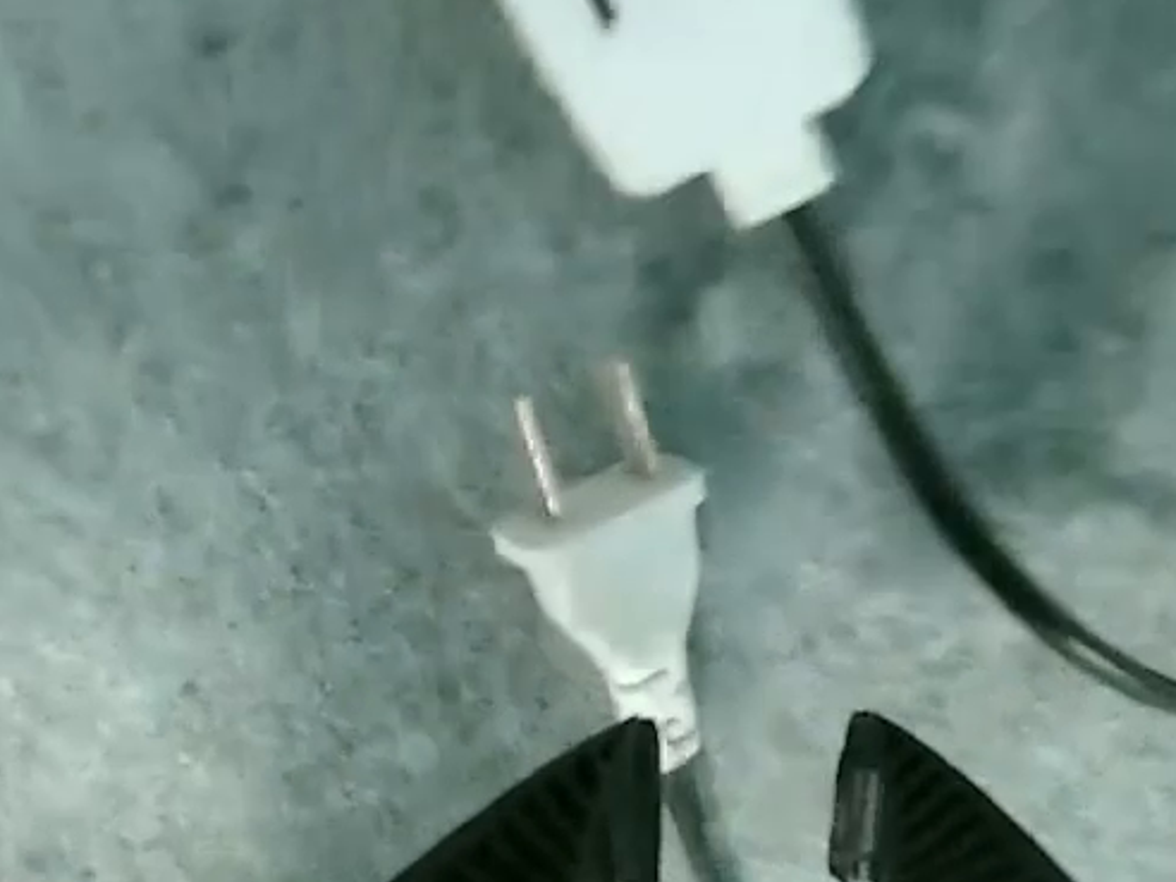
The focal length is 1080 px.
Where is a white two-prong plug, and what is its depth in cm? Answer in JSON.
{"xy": [605, 553], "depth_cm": 12.8}
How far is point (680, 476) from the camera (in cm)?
13.0
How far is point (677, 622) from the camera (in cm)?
13.6
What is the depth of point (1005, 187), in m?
0.122
